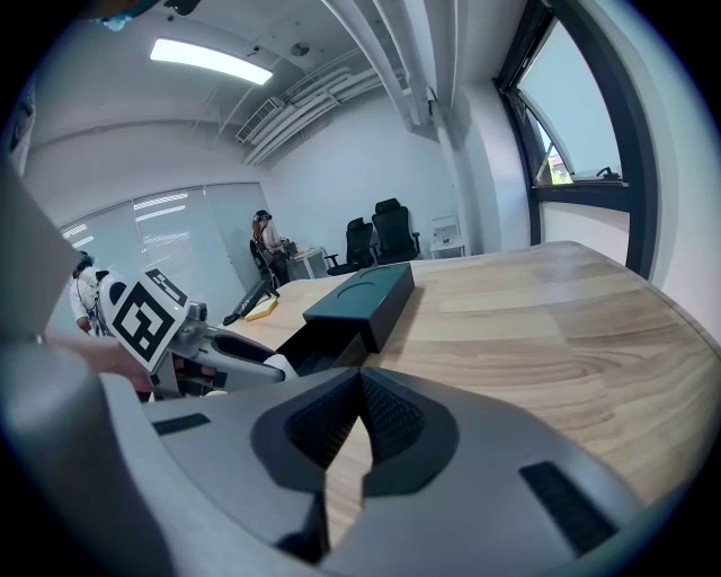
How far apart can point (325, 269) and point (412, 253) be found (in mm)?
1802

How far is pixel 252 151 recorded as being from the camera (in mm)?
2140

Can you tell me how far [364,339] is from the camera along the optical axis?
0.255m

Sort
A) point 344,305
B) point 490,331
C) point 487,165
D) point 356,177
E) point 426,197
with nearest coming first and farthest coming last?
1. point 490,331
2. point 344,305
3. point 487,165
4. point 426,197
5. point 356,177

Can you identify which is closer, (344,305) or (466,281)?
(344,305)

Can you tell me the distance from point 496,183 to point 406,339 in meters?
1.392

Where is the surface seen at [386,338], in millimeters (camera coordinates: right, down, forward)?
(44, 92, 280)

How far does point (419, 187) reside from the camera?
81.38 inches

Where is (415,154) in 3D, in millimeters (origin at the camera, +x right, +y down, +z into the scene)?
(723, -1741, 1902)

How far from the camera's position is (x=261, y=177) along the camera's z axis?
270.6cm

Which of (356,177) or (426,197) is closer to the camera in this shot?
(426,197)

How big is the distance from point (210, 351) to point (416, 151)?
8.838ft

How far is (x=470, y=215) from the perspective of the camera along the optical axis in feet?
6.128

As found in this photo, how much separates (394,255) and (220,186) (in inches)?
118.10

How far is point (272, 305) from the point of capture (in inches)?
24.66

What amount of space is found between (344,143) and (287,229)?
72.89 inches

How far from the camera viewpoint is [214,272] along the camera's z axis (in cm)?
205.3

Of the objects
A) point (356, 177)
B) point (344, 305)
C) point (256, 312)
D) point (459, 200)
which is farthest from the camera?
point (356, 177)

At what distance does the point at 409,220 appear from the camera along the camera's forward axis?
7.556ft

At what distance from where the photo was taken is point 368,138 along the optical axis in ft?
6.539

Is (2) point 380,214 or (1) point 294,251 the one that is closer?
(2) point 380,214

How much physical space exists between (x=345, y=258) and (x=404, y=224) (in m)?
1.193

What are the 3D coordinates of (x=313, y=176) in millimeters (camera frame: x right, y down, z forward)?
(-793, -1809, 2507)
